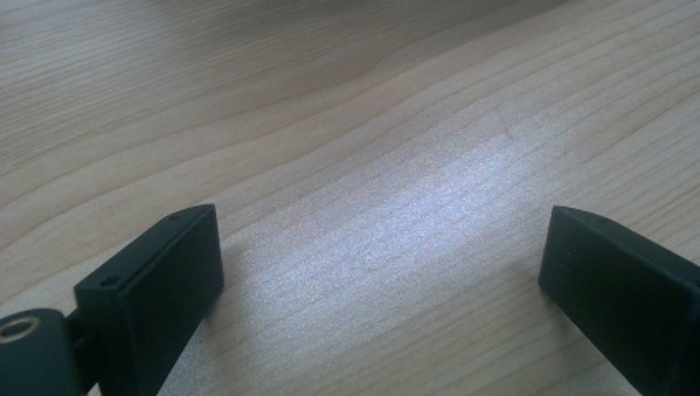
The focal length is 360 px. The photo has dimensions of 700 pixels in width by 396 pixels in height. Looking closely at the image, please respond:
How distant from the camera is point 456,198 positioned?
0.440ft

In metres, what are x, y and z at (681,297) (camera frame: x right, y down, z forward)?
(0.057, 0.017, 0.061)

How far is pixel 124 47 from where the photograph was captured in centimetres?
17.8

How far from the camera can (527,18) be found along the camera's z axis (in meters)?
0.185

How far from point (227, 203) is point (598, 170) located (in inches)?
5.68

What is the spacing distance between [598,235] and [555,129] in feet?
0.282

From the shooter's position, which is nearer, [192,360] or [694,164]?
[192,360]

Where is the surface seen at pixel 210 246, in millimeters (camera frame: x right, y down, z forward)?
(-36, 12, 92)

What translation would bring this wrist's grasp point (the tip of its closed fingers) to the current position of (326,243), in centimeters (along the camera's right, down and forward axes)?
(-1.8, 0.8, 1.2)

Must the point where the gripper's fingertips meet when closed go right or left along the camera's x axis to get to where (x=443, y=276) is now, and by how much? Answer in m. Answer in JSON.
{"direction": "right", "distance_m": 0.022}

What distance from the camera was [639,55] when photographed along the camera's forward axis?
17.1cm

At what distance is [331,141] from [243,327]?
0.078 meters

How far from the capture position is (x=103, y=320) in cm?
6.1

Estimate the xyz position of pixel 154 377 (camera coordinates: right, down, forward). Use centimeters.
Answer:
(-3.8, 3.4, 6.9)

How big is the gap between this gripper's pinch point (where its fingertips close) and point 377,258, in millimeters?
16

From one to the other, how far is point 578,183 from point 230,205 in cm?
13.2

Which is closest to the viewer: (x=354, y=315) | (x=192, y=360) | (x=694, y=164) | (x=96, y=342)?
(x=96, y=342)

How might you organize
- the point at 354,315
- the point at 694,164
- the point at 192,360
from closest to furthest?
the point at 192,360
the point at 354,315
the point at 694,164

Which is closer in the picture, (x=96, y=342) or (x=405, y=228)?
(x=96, y=342)

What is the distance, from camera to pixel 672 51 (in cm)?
17.1

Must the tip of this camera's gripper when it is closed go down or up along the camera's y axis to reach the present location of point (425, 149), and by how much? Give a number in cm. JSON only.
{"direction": "up", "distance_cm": 2.7}

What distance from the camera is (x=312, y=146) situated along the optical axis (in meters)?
0.146

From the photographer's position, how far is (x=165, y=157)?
14.4 centimetres

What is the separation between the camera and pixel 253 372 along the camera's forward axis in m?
0.108

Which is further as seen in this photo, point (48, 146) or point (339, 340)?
point (48, 146)

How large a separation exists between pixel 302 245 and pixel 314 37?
0.111 metres

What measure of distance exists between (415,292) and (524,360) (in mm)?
37
